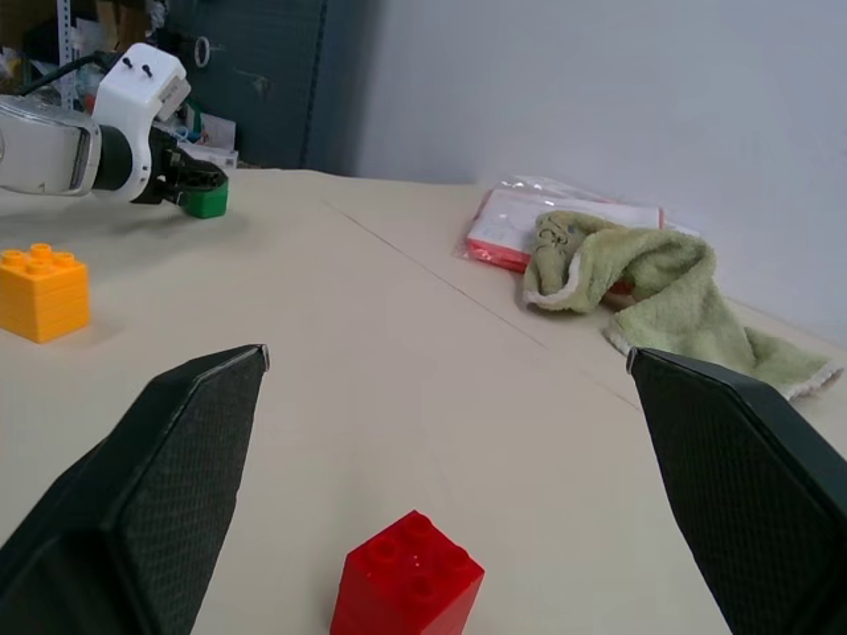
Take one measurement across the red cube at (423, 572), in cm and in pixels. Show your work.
Real size ≈ 4.2 cm
Opposite edges: (343, 572), (483, 572)
Size in pixels = 483 - 343 = 140 px
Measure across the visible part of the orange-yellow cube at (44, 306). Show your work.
Real size ≈ 5.0 cm
Opposite edges: (44, 245), (44, 340)
Size in pixels = 340 - 245 = 95 px
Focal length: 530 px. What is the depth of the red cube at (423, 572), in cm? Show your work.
Depth = focal length × real size / size in pixels = 530 × 4.2 / 140 = 15.9 cm
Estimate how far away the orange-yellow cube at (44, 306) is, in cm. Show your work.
Depth = focal length × real size / size in pixels = 530 × 5.0 / 95 = 27.9 cm
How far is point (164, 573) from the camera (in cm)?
6.1
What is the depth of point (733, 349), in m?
0.453
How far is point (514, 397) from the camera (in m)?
0.330
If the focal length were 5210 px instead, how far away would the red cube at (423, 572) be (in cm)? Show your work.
Depth = focal length × real size / size in pixels = 5210 × 4.2 / 140 = 156.3 cm
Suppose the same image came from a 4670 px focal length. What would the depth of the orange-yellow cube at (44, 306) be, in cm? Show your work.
Depth = focal length × real size / size in pixels = 4670 × 5.0 / 95 = 245.8 cm
